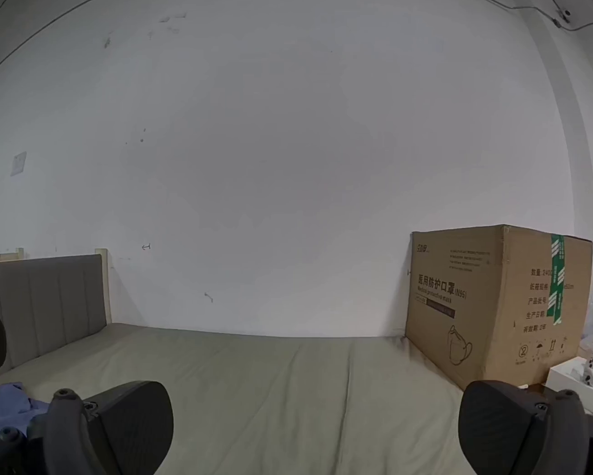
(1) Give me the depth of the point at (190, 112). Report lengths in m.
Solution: Maybe 1.143 m.
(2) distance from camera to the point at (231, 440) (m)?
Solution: Close to 0.414 m.
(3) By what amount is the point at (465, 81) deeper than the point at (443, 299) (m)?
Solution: The point at (465, 81) is 0.322 m farther back.
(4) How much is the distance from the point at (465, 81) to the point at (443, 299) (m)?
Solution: My estimate is 1.272 m.
